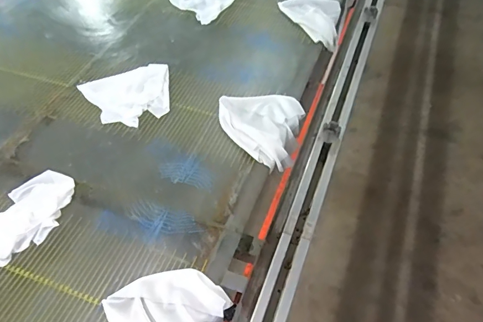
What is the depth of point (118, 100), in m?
0.931
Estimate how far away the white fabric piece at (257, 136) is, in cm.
87.8
